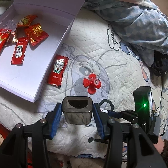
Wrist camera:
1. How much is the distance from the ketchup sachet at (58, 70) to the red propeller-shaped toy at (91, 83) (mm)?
90
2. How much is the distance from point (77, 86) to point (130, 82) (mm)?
199
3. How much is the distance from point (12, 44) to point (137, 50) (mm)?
505
